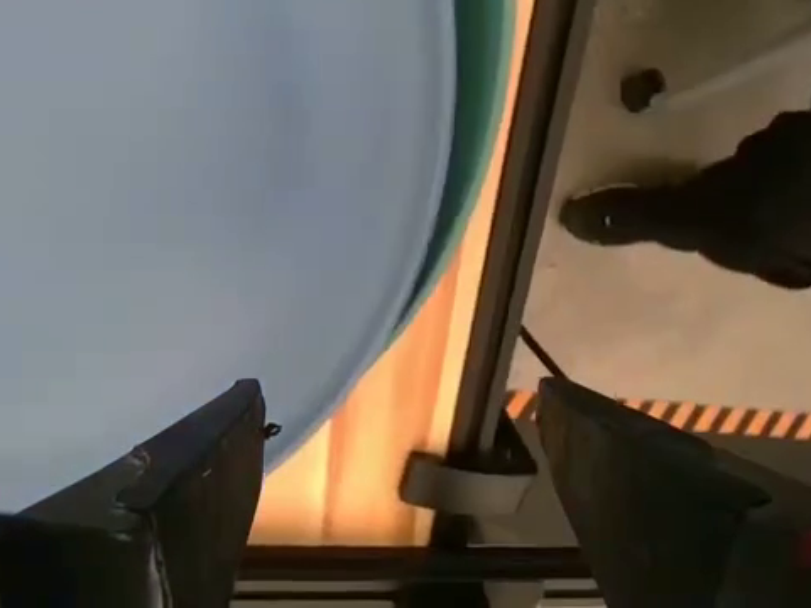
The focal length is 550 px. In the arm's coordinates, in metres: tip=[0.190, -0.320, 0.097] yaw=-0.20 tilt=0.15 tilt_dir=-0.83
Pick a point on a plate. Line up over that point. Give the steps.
Plate: at (127, 179)
Going straight down, the gripper lands at: (356, 274)
Error right in the image ≈ -0.074 m
Error up in the image ≈ 0.026 m
Image right, in the arm's axes = (cos(yaw), sin(yaw)) = (cos(-0.20), sin(-0.20)) = (0.980, -0.199)
Image up, in the arm's axes = (-sin(yaw), cos(yaw)) = (0.199, 0.980)
Move = error right * image right + error up * image up = -0.074 * (0.980, -0.199) + 0.026 * (0.199, 0.980) = (-0.067, 0.040) m
Goal = tip + move = (0.190, -0.320) + (-0.067, 0.040) = (0.123, -0.280) m
Length of the move = sqrt((-0.067)^2 + 0.040^2) = 0.078 m
Lined up already (within 0.02 m)? 0.078 >= 0.02, so no
